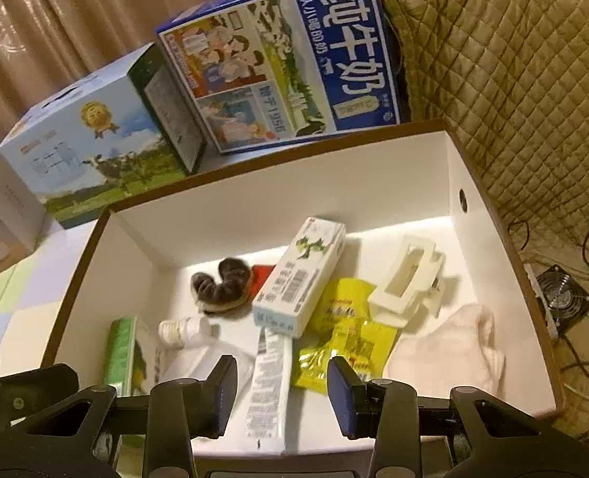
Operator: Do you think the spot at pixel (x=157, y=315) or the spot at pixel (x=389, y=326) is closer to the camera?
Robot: That's the spot at pixel (x=389, y=326).
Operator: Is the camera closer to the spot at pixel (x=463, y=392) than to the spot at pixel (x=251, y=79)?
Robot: Yes.
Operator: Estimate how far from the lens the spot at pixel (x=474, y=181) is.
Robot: I'd estimate 256 mm.
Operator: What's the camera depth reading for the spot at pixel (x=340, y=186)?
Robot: Looks like 354 mm.
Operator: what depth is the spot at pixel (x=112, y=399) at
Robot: Roughly 79 mm.
